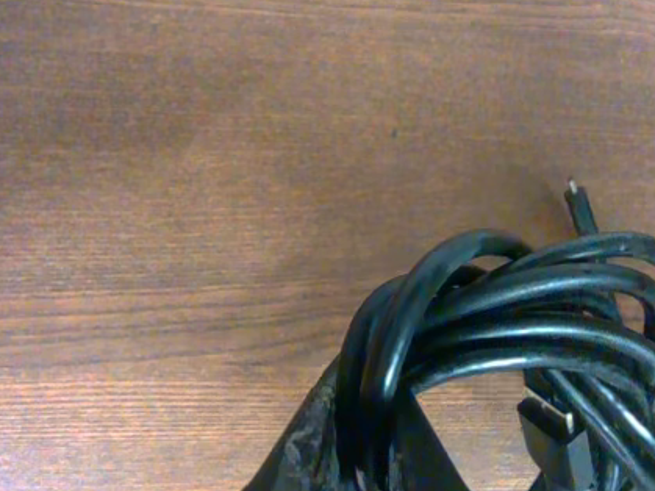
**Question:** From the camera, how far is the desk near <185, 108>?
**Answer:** 25 cm

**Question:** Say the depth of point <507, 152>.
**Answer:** 25 cm

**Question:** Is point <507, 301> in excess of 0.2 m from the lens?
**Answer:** no

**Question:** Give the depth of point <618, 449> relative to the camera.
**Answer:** 12 cm

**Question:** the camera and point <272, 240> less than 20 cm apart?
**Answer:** no

